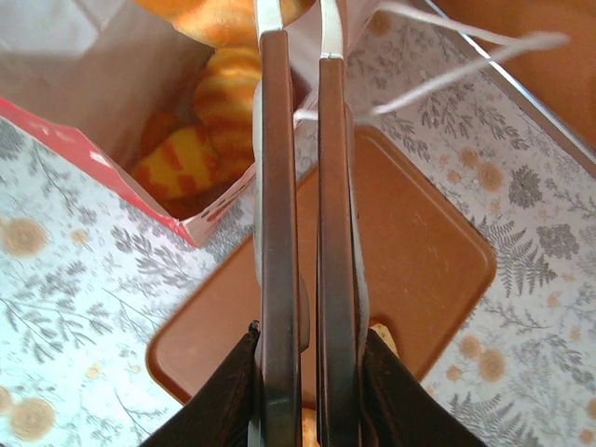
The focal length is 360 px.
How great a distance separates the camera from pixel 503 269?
48.7 cm

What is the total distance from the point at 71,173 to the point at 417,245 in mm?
408

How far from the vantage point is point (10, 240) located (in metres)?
0.366

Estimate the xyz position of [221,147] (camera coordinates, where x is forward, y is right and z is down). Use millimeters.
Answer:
(367, -79, -80)

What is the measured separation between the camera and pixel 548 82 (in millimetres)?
519

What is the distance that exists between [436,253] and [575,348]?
24.9cm

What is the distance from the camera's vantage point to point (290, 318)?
0.075 meters

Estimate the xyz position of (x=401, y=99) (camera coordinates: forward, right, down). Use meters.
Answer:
(0.477, 0.135, -0.169)

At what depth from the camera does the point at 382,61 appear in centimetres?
48.0

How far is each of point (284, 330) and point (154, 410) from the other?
37.9 cm

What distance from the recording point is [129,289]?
0.385 metres

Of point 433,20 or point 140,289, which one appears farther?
point 433,20

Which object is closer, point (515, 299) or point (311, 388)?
point (311, 388)

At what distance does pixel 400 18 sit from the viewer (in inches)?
19.45

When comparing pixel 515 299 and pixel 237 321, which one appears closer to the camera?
pixel 237 321

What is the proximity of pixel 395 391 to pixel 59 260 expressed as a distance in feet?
1.341

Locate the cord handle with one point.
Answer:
(466,51)

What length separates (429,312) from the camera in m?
0.451
